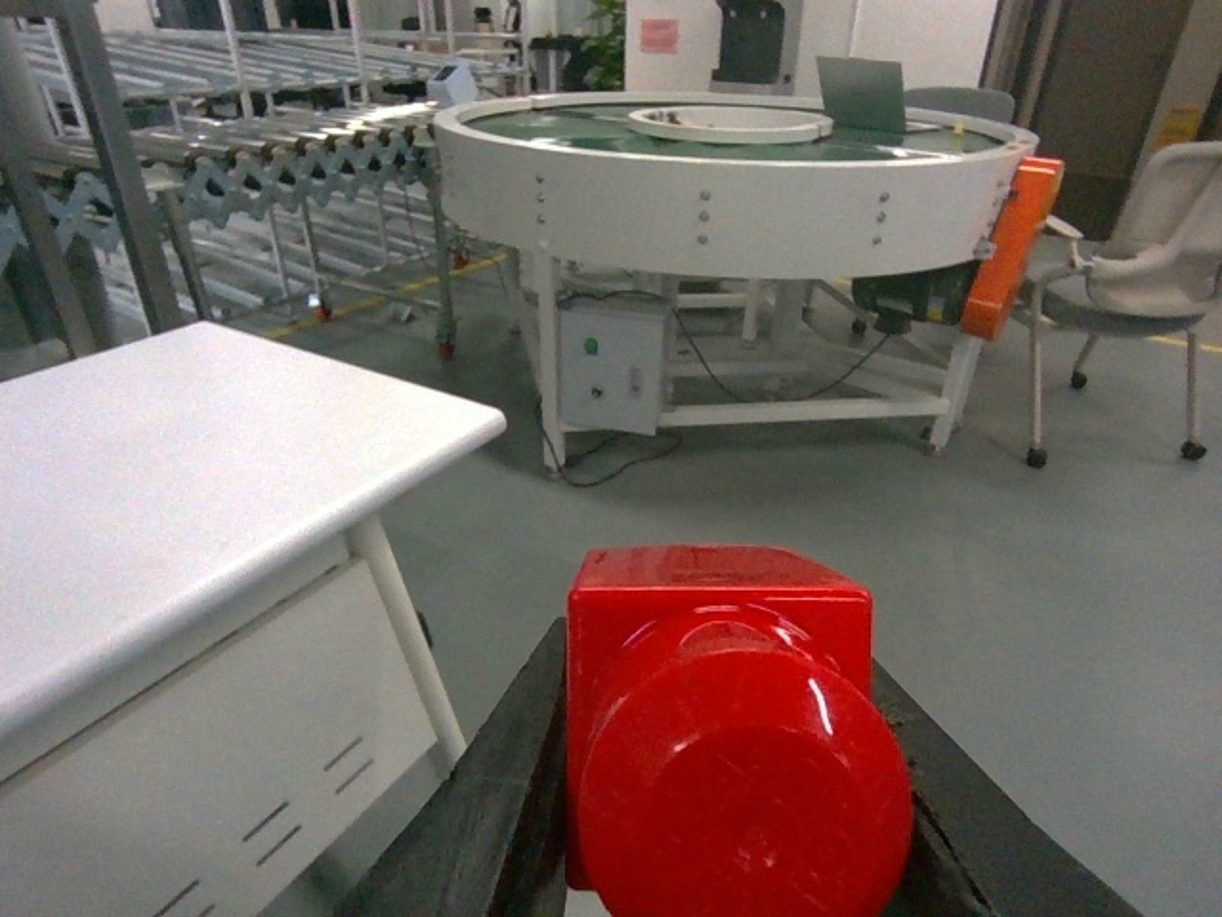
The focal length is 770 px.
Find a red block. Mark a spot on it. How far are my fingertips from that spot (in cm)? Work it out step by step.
Where the fingertips would meet: at (687, 652), depth ≈ 10.1 cm
Red block: at (739, 784), depth ≈ 6.1 cm
Ahead = object depth − fingertip depth = 6.1 − 10.1 = -4.0 cm
Right of the fingertips ≈ 0.1 cm
Down from the fingertips ≈ 0.2 cm
Straight-line distance = √(ahead² + right² + down²) = √((-4.0)² + 0.1² + 0.2²) = 4.0 cm
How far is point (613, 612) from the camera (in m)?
0.08
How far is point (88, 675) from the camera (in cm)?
46.4
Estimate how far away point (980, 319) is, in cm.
186.6
